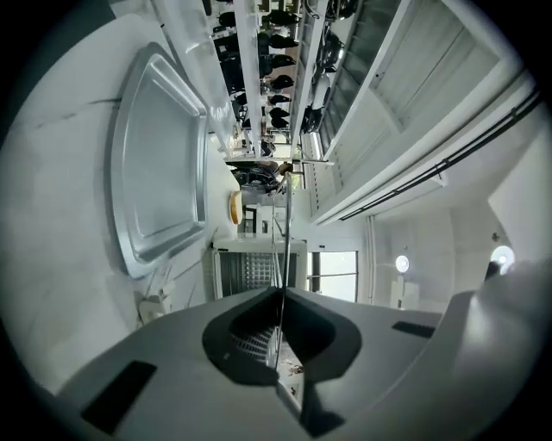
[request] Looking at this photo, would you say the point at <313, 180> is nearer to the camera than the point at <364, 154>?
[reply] No.
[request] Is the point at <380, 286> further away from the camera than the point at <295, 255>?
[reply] Yes.
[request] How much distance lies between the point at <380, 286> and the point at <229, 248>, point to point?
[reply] 5.95 meters.
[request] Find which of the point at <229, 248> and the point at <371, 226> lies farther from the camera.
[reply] The point at <371, 226>.
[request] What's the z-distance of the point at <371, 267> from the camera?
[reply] 4.18 meters.
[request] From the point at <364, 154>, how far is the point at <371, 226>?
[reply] 3.41 meters.
